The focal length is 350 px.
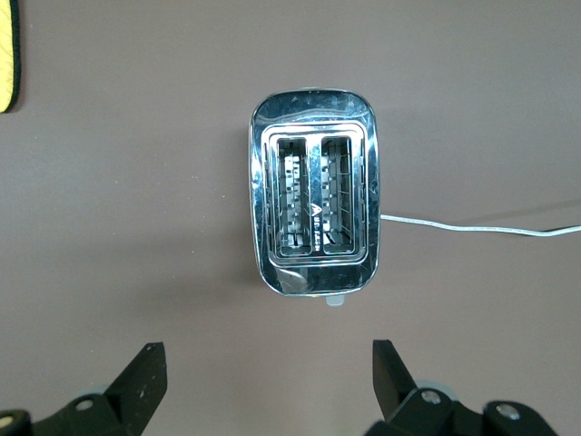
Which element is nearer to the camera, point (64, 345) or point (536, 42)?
point (536, 42)

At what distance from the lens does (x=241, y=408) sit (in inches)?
25.27

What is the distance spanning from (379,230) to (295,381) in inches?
14.24

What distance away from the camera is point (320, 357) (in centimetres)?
63.3

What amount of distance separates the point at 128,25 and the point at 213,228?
35.6 cm

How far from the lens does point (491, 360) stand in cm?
63.7

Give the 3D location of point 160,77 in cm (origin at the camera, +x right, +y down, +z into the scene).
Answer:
(-21.7, -23.3, 57.3)

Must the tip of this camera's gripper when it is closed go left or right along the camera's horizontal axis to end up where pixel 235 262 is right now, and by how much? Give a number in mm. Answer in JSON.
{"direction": "left", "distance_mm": 88}

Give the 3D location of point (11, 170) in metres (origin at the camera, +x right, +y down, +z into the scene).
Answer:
(-0.472, -0.082, 0.583)

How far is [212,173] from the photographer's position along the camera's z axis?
1.944 ft

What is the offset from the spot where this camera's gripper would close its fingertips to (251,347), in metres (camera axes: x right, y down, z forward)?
(-0.062, 0.170, 0.465)

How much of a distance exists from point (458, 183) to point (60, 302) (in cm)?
72.4

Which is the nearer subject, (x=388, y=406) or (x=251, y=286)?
(x=388, y=406)

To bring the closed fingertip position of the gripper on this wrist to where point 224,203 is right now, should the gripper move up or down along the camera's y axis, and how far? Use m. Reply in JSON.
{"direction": "up", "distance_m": 0.088}

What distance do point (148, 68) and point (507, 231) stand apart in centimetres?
66.8

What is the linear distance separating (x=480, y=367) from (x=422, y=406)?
65.6 cm

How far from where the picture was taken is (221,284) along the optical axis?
2.016 ft

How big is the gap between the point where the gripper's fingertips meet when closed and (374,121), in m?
0.32

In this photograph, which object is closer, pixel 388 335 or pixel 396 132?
pixel 396 132

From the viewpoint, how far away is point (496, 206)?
605mm

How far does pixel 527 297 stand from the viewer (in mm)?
625

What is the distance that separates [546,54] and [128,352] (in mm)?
882

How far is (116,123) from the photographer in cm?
58.0

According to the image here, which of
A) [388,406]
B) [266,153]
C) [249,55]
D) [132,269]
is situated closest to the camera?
[388,406]

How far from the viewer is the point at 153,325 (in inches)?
24.44

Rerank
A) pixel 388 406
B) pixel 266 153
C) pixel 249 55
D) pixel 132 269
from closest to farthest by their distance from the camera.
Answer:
pixel 388 406
pixel 266 153
pixel 249 55
pixel 132 269

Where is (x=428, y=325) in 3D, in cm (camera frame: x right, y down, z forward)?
(24.5, 19.1, 62.8)
